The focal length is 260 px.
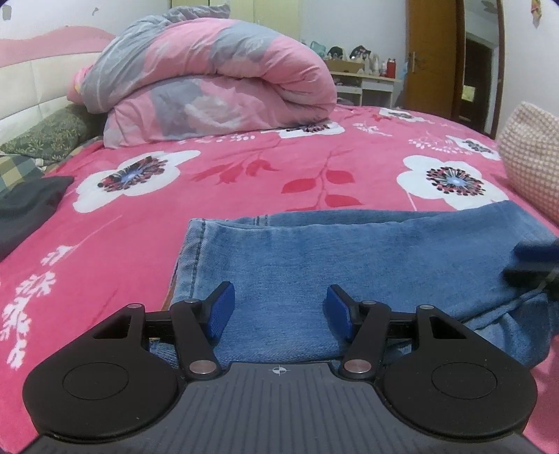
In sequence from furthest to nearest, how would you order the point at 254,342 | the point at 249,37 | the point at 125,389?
the point at 249,37 → the point at 254,342 → the point at 125,389

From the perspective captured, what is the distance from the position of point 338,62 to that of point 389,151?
1.793 metres

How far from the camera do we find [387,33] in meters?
1.770

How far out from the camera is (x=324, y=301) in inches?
6.13

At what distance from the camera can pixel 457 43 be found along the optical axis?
171.8 cm

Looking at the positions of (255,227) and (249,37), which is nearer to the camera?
(255,227)

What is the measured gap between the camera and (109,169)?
0.456 meters

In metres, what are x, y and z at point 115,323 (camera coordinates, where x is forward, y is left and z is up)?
(0.076, 0.060, -0.034)

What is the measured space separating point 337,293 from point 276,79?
61.4 cm

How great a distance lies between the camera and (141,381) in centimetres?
5.0

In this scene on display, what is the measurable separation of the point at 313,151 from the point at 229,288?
0.422 m

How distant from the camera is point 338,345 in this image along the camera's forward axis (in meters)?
0.123

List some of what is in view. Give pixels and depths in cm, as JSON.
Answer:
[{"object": "folded jeans", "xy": [349, 251], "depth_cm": 19.2}]

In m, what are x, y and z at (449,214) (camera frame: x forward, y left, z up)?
(0.235, -0.178, 0.016)

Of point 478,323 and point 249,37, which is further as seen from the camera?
point 249,37

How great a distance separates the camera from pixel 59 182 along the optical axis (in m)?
0.359

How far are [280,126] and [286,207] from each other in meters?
0.414

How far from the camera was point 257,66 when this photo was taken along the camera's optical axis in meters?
0.545
